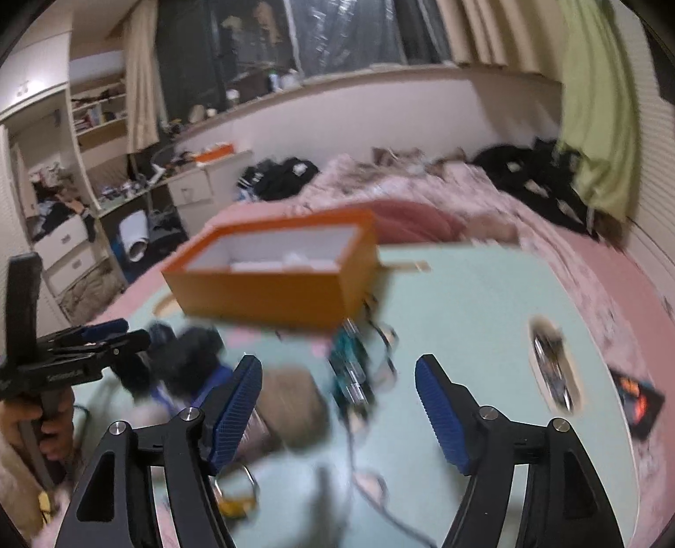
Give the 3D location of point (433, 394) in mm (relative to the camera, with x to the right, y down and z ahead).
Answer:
(36, 44, 88)

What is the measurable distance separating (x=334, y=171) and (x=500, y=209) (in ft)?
2.609

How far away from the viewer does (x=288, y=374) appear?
0.167 metres

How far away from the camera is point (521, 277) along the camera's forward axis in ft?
0.801

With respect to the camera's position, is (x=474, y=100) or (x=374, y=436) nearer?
(x=374, y=436)

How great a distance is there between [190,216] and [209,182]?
0.955 feet

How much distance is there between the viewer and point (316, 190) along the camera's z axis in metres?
1.106

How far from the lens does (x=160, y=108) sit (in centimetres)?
151.2

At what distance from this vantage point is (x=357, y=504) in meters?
0.106

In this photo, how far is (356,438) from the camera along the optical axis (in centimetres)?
14.4

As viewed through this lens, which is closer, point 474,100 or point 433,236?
point 433,236

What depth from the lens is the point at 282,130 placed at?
53.30 inches

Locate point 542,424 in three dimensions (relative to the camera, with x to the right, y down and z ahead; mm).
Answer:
(132, 94, 115)

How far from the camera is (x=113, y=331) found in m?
0.215

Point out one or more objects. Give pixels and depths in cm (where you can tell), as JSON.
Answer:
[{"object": "pink bed", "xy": [601, 263]}, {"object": "mint mat", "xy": [470, 307], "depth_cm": 22.6}]

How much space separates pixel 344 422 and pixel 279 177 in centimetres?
134.4

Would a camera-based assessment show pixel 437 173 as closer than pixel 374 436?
No

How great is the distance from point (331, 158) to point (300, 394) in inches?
54.54
